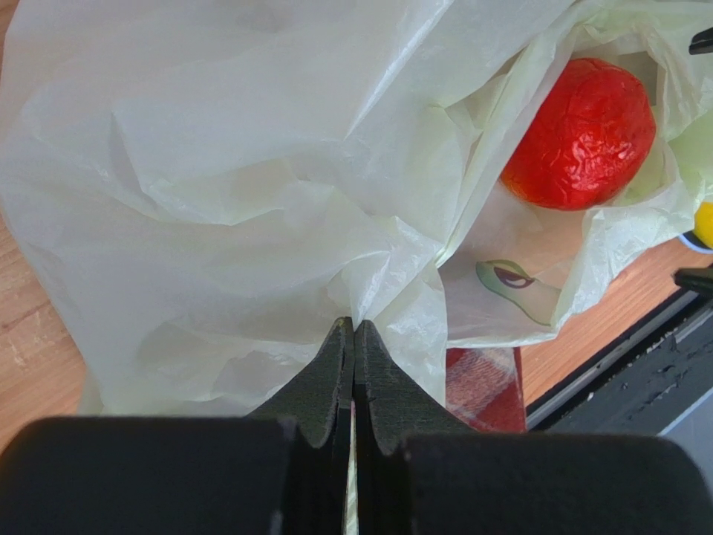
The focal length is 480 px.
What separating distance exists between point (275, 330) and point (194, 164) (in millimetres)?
59

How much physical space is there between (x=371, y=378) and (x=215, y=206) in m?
0.09

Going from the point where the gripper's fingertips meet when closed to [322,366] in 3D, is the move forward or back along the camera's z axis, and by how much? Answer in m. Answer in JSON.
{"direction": "back", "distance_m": 0.044}

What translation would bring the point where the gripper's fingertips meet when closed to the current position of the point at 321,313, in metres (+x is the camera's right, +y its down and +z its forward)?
(-0.011, -0.006, 0.004)

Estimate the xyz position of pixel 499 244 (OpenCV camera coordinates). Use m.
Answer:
(0.082, -0.013, 0.278)

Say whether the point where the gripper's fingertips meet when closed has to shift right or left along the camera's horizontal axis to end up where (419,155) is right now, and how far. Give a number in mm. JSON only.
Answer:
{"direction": "right", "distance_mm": 24}

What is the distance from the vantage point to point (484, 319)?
0.25m

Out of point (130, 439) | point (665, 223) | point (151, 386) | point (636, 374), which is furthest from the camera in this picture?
point (636, 374)

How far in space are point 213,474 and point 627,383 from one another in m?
0.47

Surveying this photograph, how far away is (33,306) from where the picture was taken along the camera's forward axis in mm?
197

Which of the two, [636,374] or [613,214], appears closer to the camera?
[613,214]

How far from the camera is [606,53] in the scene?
0.791ft

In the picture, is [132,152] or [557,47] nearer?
[132,152]

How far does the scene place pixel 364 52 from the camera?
15.5 centimetres

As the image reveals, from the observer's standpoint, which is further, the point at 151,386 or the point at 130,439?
the point at 151,386

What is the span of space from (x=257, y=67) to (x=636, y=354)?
0.40 m

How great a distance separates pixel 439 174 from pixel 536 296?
115 mm

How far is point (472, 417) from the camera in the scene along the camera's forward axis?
298 mm

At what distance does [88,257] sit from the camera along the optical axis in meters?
0.16

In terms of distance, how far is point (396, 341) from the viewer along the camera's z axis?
16.1 cm

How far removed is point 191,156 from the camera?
15.1 cm

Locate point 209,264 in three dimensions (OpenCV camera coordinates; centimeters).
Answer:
(-4.7, -0.1, 15.4)

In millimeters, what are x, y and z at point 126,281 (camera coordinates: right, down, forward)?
(-75, 5, 158)

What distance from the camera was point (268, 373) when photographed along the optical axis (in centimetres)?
15.9

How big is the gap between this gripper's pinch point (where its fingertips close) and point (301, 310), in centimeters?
1.9

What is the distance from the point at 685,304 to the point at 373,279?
400 mm

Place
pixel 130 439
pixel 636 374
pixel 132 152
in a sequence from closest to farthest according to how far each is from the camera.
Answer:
pixel 130 439, pixel 132 152, pixel 636 374
